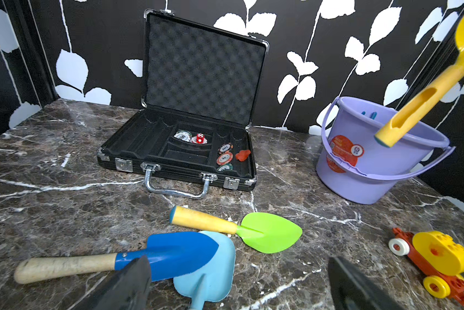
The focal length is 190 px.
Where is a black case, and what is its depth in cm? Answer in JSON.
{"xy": [203, 64], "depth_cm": 47.2}
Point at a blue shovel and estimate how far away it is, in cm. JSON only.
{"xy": [177, 253], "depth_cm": 23.9}
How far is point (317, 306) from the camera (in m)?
0.242
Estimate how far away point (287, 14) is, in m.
0.516
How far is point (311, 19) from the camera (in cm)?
53.3
